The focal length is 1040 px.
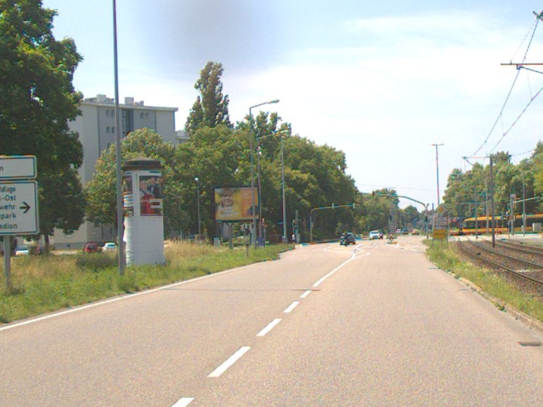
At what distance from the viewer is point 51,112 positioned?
4380cm

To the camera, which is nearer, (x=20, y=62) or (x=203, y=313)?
(x=203, y=313)

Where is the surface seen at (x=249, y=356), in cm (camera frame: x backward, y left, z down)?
(-1295, 26, 180)

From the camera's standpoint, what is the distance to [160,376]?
11.2 metres

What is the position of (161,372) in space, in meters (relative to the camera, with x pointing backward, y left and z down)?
(-11.60, 1.19, 1.76)

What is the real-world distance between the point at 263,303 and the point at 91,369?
35.0 ft

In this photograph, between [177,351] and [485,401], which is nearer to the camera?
[485,401]

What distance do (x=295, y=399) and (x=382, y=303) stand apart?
12624 millimetres

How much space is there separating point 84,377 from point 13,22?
3663cm

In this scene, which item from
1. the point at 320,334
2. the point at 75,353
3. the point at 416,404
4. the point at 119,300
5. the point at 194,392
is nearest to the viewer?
the point at 416,404

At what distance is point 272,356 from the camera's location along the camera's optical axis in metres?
13.0

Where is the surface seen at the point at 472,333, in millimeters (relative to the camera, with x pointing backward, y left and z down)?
(-15819, -3094, 1909)

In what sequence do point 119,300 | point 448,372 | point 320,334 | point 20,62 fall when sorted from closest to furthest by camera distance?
point 448,372
point 320,334
point 119,300
point 20,62

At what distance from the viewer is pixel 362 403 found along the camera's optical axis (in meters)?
9.45

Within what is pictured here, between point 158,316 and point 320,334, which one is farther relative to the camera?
point 158,316

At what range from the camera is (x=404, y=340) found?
48.4ft

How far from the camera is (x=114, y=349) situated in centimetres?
1396

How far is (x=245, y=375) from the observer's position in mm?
11305

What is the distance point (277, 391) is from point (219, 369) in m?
1.79

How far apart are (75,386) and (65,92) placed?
3826 cm

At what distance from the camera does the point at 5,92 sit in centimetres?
4169

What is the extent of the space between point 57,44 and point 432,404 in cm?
4081

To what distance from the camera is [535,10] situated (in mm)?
28764
